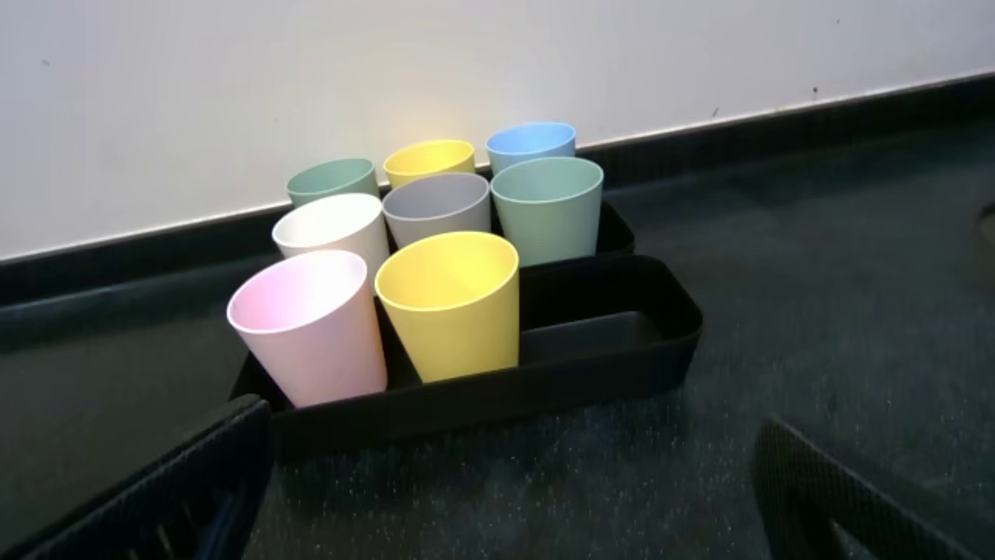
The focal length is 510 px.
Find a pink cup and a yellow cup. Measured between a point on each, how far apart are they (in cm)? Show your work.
Pink cup: pixel (322, 352), depth ≈ 25.3 cm
Yellow cup: pixel (446, 279), depth ≈ 29.3 cm
Difference across the image ≈ 7.0 cm
Depth difference = 29.3 - 25.3 = 4.0 cm
Distance = √(difference across the image² + depth difference²) = √(7.0² + 4.0²) = 8.1 cm
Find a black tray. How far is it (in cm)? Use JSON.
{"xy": [610, 310], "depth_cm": 33.2}
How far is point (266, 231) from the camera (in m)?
0.489
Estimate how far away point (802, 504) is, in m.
0.083
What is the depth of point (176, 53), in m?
0.410
